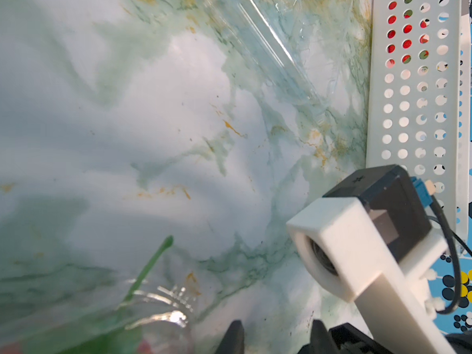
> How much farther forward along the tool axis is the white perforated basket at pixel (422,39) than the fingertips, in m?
0.229 m
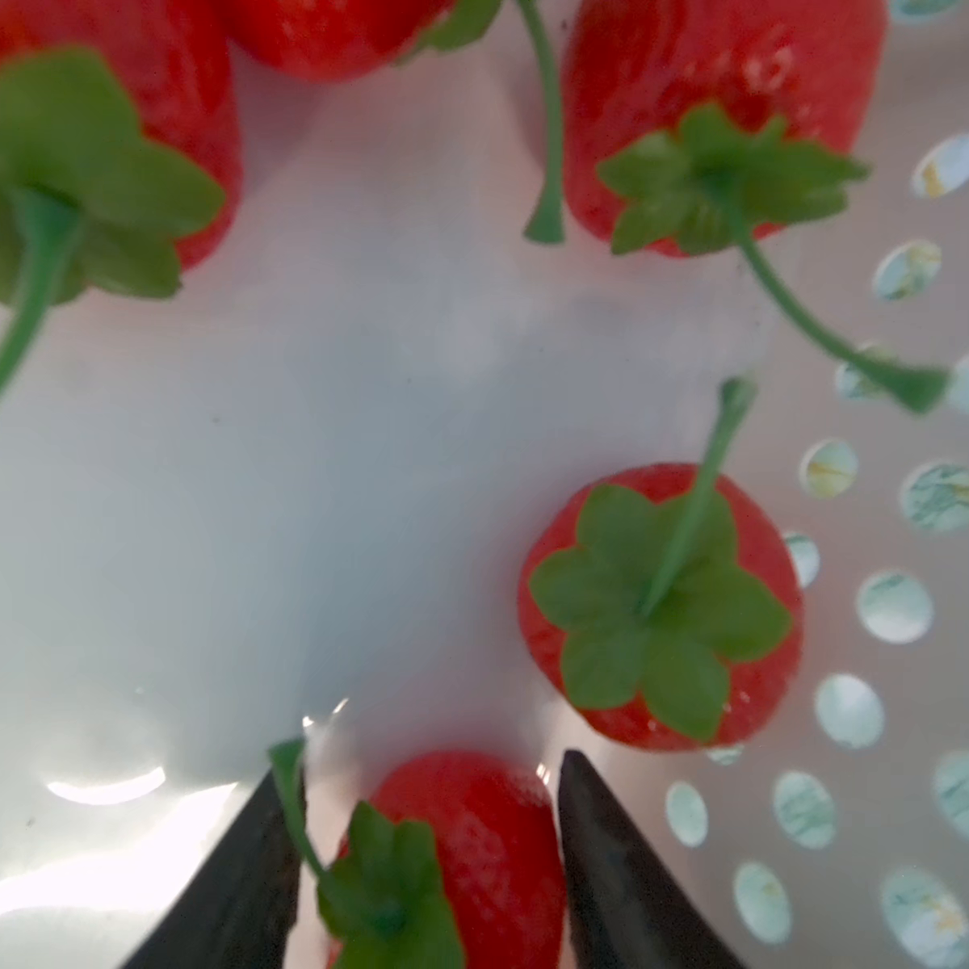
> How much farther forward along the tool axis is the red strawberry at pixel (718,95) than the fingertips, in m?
0.011 m
